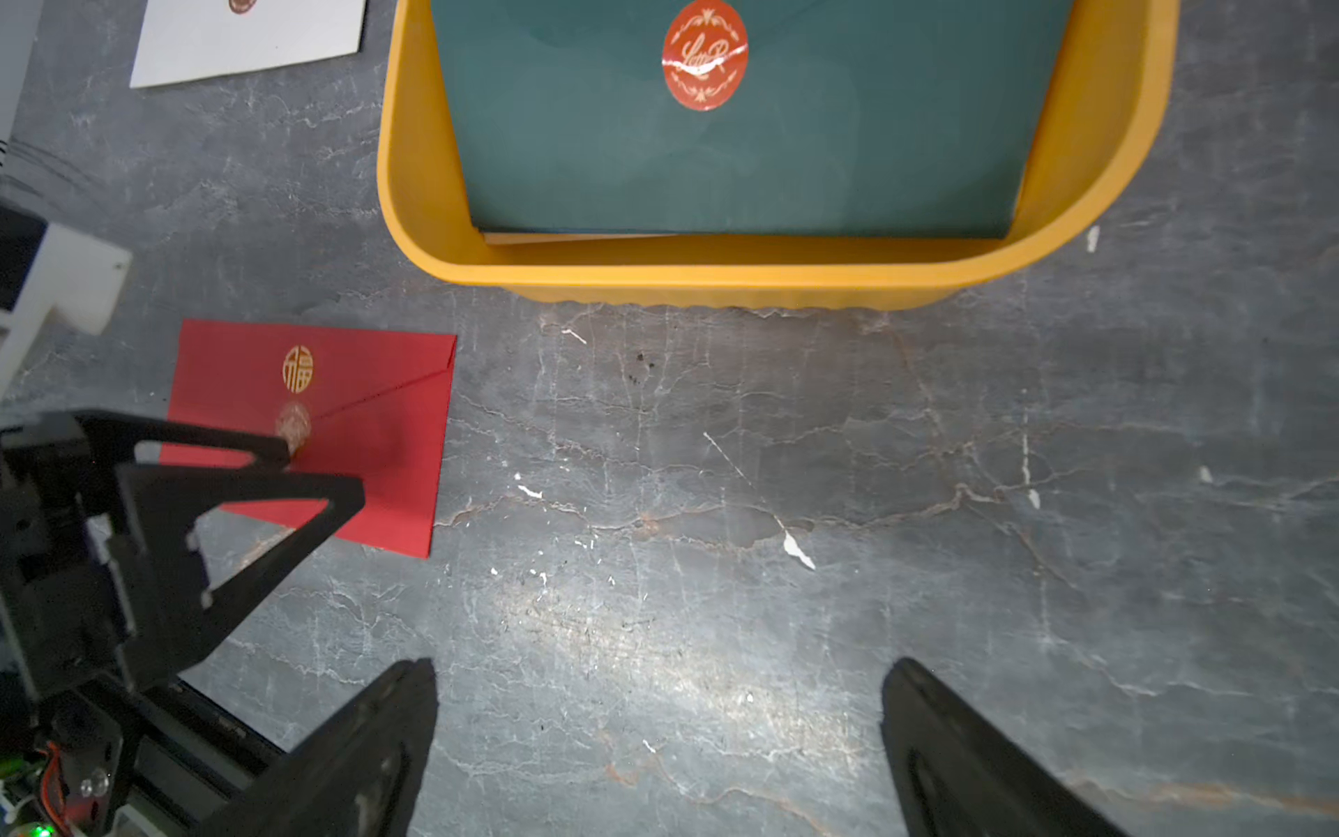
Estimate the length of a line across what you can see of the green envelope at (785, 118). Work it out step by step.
Real size ~ 21.9 cm
Edges: (452, 118), (1038, 118)
Size in pixels = 1038 - 452 = 586 px
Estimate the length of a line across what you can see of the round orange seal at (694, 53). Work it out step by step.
Real size ~ 3.1 cm
Edges: (663, 49), (747, 61)
Size in pixels = sqrt((747 - 663)**2 + (61 - 49)**2) = 85 px
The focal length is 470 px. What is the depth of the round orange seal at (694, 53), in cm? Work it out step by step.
Depth = focal length * real size / size in pixels = 470 * 3.1 / 85 = 17.1 cm
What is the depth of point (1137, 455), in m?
0.160
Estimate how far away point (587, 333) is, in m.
0.226
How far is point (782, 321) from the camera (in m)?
0.199
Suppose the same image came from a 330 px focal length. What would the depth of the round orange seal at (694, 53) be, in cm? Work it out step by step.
Depth = focal length * real size / size in pixels = 330 * 3.1 / 85 = 12.0 cm
